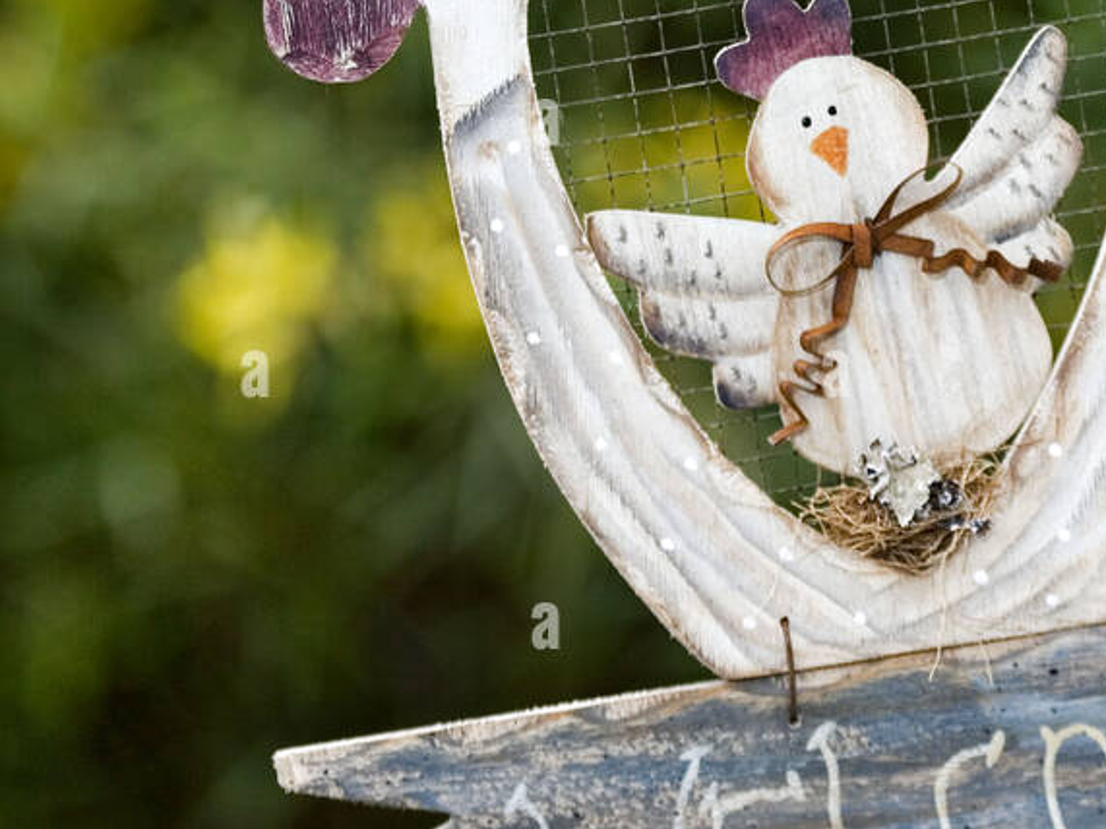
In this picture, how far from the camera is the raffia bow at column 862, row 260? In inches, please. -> 30.8 in.
